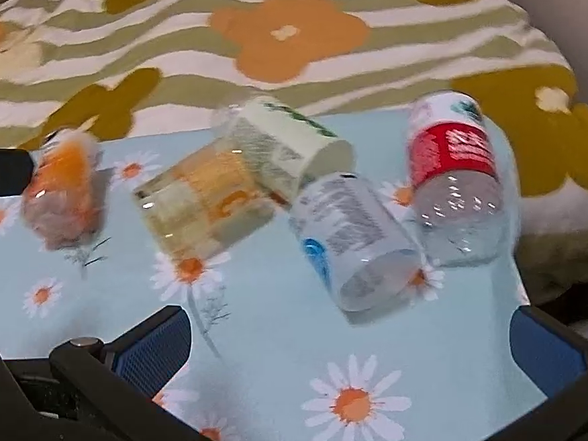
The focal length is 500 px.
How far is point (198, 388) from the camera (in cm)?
29.7
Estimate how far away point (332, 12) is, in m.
0.931
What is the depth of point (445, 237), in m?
0.331
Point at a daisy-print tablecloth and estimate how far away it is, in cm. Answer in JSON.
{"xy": [272, 358], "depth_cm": 31.1}
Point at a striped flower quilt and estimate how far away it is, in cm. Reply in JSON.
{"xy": [272, 9], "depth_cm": 94.6}
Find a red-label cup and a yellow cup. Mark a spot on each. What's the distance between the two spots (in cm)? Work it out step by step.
Red-label cup: pixel (455, 176), depth ≈ 32.7 cm
Yellow cup: pixel (203, 205), depth ≈ 34.0 cm
Gap in the image plane ≈ 17.3 cm
Depth gap = 34.0 - 32.7 = 1.3 cm
Total distance = sqrt(gap in the image plane^2 + depth gap^2) = sqrt(17.3^2 + 1.3^2) = 17.3 cm
